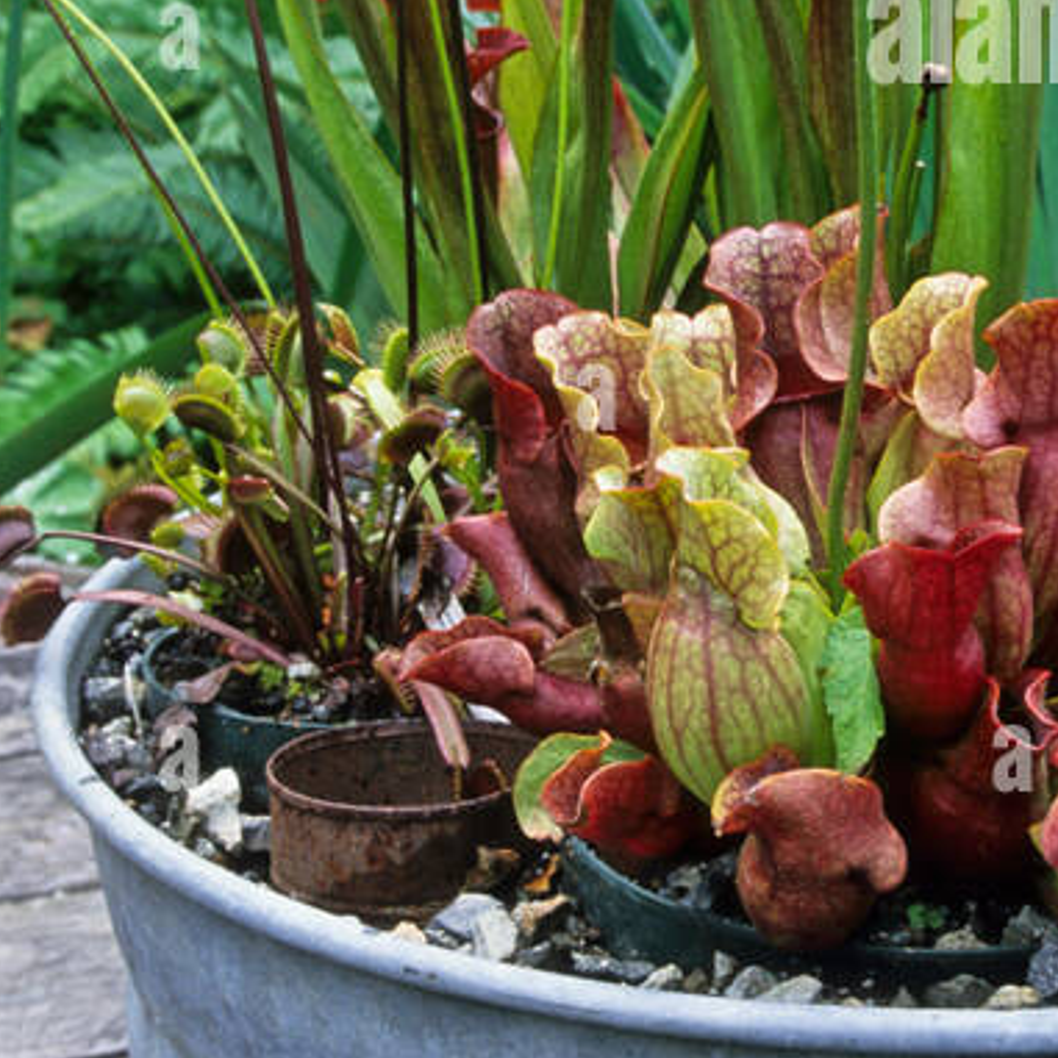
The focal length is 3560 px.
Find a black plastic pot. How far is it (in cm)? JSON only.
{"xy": [742, 942], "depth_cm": 97.1}
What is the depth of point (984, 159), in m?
1.117
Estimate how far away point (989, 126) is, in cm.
111.3
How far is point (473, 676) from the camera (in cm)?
101.2
